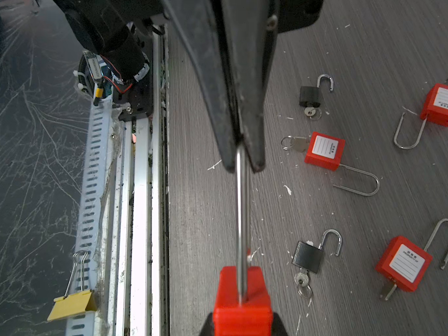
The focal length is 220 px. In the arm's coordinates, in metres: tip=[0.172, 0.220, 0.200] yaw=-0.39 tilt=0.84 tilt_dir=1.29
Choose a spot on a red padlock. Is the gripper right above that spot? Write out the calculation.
Red padlock: pixel (403, 264)
Spot straight below the gripper: (240, 322)
Offset right in the picture: about 0.165 m
Offset up in the picture: about 0.035 m
Picture right, in the arm's axes = (cos(yaw), sin(yaw)) = (cos(-0.39), sin(-0.39)) = (0.925, -0.380)
Picture up, in the arm's axes = (-sin(yaw), cos(yaw)) = (0.380, 0.925)
Move = offset right * picture right + offset up * picture up = 0.165 * (0.925, -0.380) + 0.035 * (0.380, 0.925) = (0.166, -0.030) m
Target = tip + move = (0.172, 0.220) + (0.166, -0.030) = (0.338, 0.190) m
Distance to move = sqrt(0.166^2 + (-0.030)^2) = 0.169 m
Lined up (within 0.02 m)? 0.169 >= 0.02, so no
